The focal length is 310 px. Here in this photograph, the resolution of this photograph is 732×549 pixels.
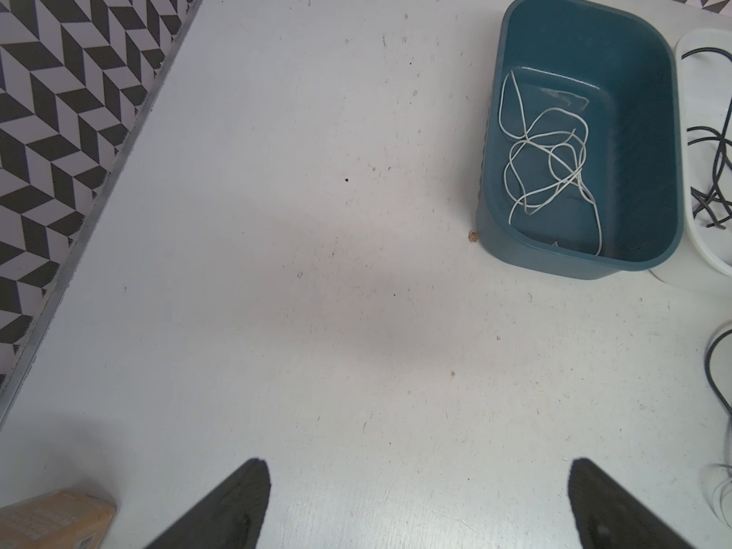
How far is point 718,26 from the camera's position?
390 millimetres

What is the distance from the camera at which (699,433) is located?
8.94 inches

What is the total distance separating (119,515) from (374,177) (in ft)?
1.050

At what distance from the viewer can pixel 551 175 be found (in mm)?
305

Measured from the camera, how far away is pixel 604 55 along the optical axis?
30.5cm

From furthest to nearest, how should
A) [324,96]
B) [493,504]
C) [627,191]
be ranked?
1. [324,96]
2. [627,191]
3. [493,504]

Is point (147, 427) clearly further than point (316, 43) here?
No

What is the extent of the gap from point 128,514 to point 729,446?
19.50 inches

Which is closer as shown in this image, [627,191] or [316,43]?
[627,191]

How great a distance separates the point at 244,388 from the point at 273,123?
0.242m

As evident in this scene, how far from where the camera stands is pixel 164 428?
247 mm

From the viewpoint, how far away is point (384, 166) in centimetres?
32.0

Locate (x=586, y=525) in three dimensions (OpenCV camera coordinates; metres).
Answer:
(0.059, 0.064, 0.071)

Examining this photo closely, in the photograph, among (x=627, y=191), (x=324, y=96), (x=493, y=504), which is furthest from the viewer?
(x=324, y=96)

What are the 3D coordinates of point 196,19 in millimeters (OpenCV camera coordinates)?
(-177, -255, 383)

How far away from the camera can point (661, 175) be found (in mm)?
238

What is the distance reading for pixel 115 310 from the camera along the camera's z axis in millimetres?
278

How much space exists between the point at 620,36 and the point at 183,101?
439 millimetres

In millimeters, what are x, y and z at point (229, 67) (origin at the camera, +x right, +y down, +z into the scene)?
(-138, -201, 361)

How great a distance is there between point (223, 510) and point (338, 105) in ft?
1.142

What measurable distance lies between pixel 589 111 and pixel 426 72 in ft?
0.617

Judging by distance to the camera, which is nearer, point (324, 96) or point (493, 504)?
point (493, 504)

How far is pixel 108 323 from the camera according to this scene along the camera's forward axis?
0.902 ft
